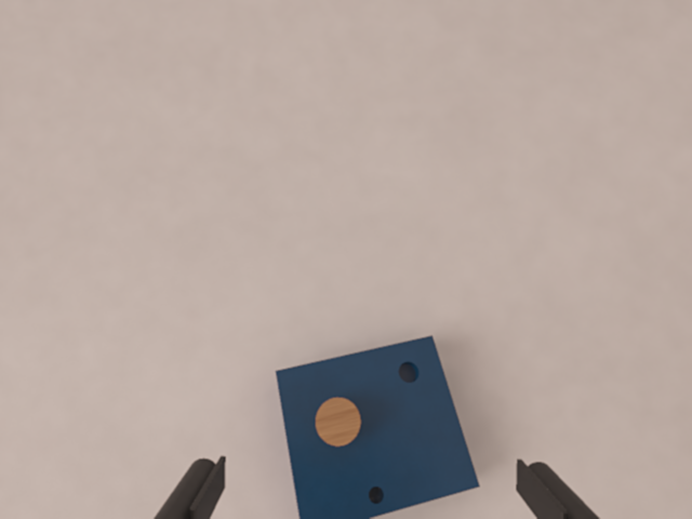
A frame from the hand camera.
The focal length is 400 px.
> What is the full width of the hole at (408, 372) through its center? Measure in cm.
around 1.1 cm
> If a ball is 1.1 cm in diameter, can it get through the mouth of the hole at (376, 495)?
nope
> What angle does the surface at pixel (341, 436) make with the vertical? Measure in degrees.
around 90 degrees
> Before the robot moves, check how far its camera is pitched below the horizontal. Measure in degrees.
around 67 degrees
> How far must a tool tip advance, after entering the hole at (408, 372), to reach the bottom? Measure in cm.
around 0.8 cm
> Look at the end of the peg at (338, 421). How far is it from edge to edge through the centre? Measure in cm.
around 2.2 cm
